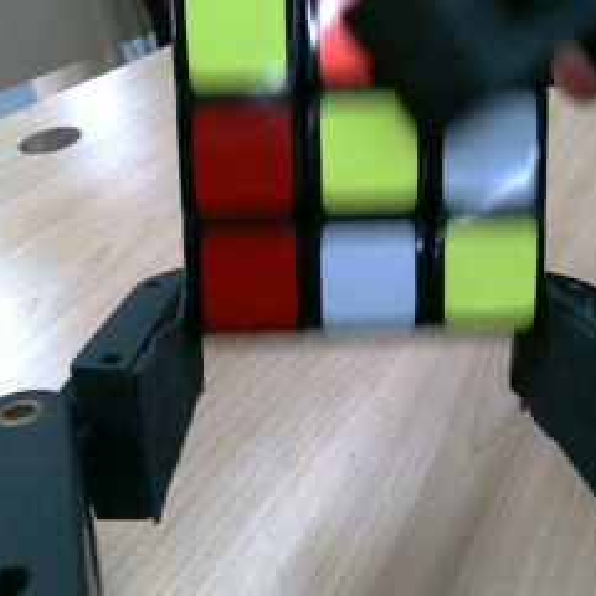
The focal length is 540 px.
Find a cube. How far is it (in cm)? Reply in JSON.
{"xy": [363, 187], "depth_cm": 9.3}
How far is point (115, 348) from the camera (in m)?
0.075
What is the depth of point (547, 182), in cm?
32.5
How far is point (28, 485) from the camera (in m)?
0.056
